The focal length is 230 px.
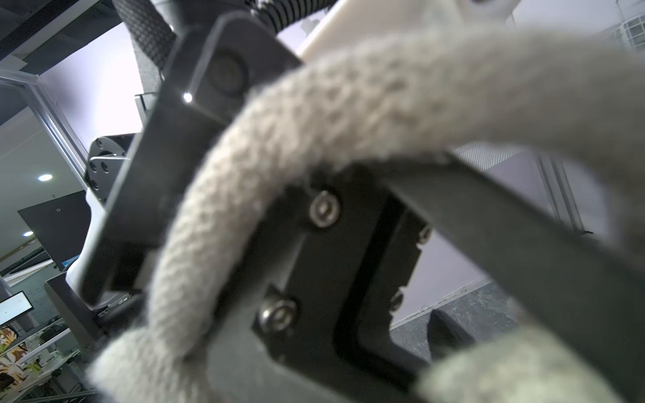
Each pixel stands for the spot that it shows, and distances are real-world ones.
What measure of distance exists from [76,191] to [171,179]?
847 millimetres

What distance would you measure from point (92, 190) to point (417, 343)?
59.8cm

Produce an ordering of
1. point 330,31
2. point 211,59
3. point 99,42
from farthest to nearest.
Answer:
point 99,42 → point 330,31 → point 211,59

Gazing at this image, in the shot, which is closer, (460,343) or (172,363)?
(172,363)

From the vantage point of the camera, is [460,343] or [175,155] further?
[460,343]

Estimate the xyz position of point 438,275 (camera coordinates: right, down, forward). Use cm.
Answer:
(31.1, 21.2, 62.8)

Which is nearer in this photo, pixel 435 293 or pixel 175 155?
pixel 175 155

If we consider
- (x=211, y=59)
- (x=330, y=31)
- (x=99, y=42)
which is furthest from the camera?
(x=99, y=42)

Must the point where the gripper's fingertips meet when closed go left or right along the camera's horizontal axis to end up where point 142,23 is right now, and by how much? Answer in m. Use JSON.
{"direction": "left", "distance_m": 0.061}

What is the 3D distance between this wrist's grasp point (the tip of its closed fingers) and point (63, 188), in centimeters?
85.2

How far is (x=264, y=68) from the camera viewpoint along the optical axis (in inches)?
1.88

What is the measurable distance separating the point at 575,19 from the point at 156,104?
640mm

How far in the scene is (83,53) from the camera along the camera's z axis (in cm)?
54.7

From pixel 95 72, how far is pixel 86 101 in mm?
72

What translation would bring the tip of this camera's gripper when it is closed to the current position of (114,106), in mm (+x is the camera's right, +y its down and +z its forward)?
(-524, -253, 464)

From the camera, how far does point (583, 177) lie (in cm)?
50.5

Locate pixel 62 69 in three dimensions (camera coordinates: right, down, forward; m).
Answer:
(-0.651, -0.288, 0.557)

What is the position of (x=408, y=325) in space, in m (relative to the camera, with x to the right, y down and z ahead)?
(0.205, 0.306, 0.562)

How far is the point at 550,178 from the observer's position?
559mm

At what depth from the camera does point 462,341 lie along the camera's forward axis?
0.076m

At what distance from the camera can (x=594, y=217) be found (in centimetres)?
52.0

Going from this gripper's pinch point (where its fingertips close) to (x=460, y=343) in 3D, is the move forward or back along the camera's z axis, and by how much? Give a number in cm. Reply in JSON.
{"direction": "back", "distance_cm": 1.8}

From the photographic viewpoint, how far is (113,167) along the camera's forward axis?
0.147m

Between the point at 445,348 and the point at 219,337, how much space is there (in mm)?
77

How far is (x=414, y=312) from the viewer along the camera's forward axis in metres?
0.643

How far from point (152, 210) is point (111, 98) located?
74.2 cm

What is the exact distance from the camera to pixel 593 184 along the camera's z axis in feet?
1.609
